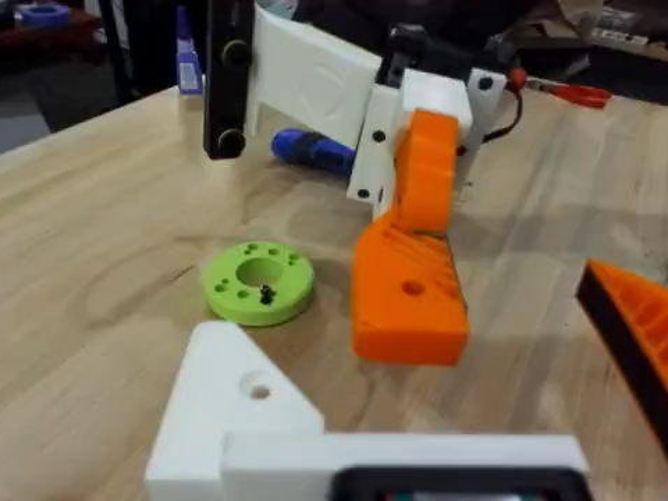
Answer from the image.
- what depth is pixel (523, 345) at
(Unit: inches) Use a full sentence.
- The camera sees pixel (523, 345) at a depth of 15.4 inches.
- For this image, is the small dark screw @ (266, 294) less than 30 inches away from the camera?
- yes
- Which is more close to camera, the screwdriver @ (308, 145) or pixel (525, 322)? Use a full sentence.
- Of pixel (525, 322) and the screwdriver @ (308, 145), the one nearer the lens is pixel (525, 322).
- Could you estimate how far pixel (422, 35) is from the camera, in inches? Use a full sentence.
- The depth at pixel (422, 35) is 10.8 inches.
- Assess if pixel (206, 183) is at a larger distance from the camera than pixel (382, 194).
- yes
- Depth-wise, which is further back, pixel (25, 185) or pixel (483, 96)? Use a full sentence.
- Between pixel (25, 185) and pixel (483, 96), the one lying at greater depth is pixel (25, 185).
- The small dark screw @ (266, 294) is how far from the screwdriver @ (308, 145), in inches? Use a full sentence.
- The actual distance between the screwdriver @ (308, 145) and the small dark screw @ (266, 294) is close to 9.6 inches.
